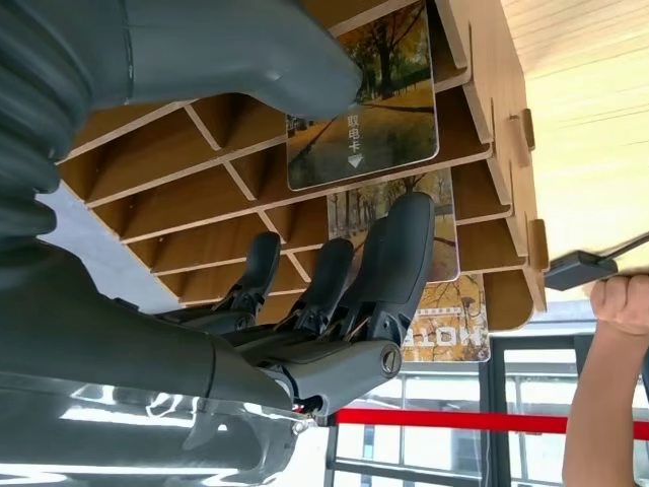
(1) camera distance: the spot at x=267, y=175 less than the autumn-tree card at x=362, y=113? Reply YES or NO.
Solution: NO
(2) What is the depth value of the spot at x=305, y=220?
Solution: 211 mm or so.
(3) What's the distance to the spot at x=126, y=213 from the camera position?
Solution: 241 mm.
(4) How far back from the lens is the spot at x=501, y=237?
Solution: 178 mm from the camera.
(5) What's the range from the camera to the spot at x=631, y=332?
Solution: It's 489 mm away.
